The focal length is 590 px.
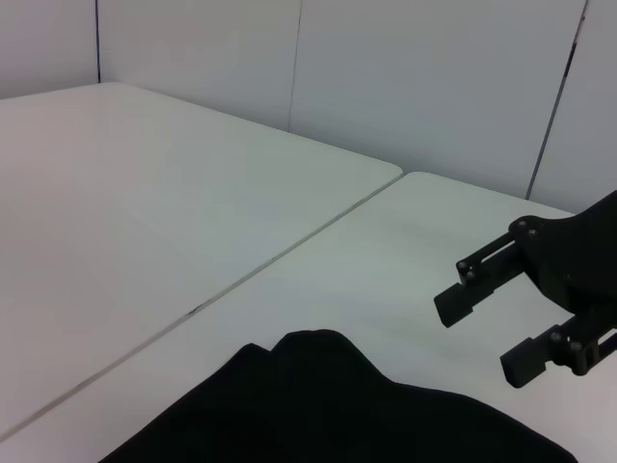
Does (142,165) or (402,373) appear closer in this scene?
(402,373)

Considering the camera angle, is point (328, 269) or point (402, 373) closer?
point (402, 373)

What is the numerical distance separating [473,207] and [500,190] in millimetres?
100

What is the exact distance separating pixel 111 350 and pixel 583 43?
25.59 inches

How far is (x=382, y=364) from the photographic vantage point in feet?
1.472

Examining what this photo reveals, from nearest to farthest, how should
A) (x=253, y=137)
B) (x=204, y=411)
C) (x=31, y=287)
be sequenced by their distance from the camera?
(x=204, y=411) < (x=31, y=287) < (x=253, y=137)

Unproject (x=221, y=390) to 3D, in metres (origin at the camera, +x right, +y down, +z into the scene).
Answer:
(-0.054, 0.104, 0.395)

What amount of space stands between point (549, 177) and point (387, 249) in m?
0.312

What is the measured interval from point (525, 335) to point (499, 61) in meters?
0.420

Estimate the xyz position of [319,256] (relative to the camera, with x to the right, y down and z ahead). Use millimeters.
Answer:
(18, 21, 593)

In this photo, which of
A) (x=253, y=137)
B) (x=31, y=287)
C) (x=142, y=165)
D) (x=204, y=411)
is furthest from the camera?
(x=253, y=137)

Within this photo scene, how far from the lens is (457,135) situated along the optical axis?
2.744 feet

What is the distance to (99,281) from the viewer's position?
1.651ft

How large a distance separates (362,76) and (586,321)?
0.634 metres

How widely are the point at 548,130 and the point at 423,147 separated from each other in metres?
0.169

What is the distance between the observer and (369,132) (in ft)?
2.948

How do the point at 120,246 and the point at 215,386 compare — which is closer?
the point at 215,386

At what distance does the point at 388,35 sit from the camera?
83.3 centimetres

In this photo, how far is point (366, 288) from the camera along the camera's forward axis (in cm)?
54.5

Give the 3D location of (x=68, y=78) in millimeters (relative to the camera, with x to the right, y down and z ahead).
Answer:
(-409, -276, 1043)

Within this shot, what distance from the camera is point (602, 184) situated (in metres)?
0.771

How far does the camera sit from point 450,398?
0.399 m

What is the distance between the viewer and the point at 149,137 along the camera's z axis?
0.845m
